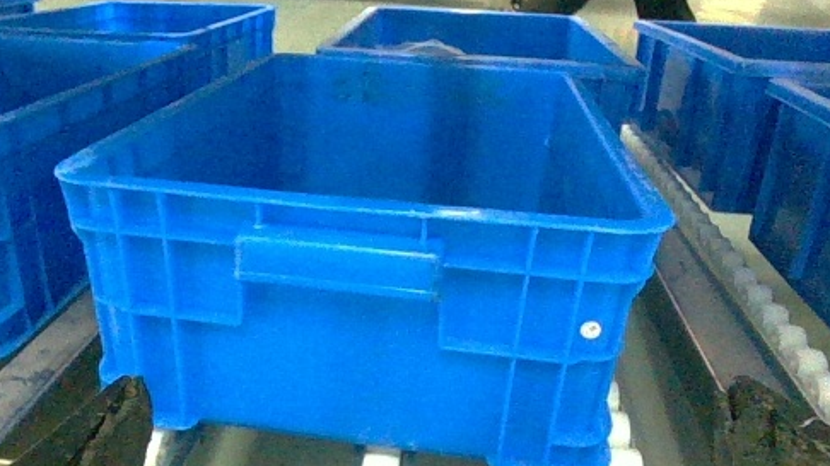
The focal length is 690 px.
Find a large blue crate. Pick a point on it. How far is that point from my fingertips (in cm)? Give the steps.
Where the fingertips would meet: at (420, 403), depth ~ 10.1 cm
Large blue crate: at (395, 267), depth ~ 32.7 cm
Forward = object depth - fingertip depth = 32.7 - 10.1 = 22.6 cm
Right of the fingertips ~ 0.8 cm
Down from the fingertips ~ -1.4 cm
Distance = sqrt(forward**2 + right**2 + down**2) = sqrt(22.6**2 + 0.8**2 + (-1.4)**2) = 22.7 cm
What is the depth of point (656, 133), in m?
0.97
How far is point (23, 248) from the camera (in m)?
0.49
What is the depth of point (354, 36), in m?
0.93
